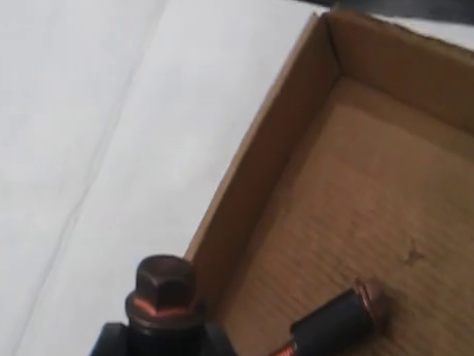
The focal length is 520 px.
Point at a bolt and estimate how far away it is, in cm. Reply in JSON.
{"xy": [358, 312], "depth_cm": 23.8}
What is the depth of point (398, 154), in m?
0.27
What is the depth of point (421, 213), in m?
0.26
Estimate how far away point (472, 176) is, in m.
0.25
